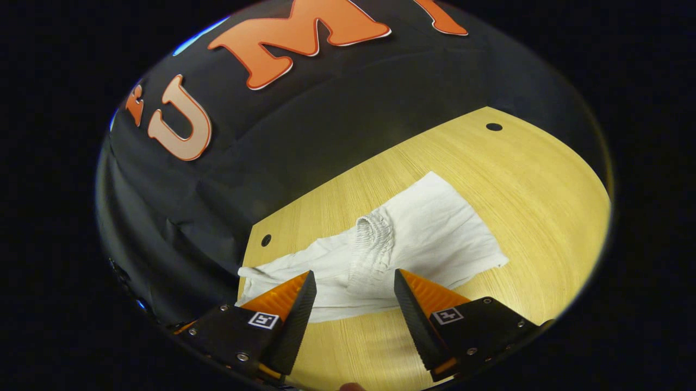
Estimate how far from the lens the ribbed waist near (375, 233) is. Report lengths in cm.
27.3 cm, roughly.
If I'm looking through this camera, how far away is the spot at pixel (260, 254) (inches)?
21.1 in from the camera.
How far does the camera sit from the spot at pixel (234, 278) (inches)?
23.4 in or so.
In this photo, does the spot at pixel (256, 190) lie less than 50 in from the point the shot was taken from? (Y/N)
Y
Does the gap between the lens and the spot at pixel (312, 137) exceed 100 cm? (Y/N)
N
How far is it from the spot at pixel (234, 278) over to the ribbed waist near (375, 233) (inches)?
Approximately 29.4 in.
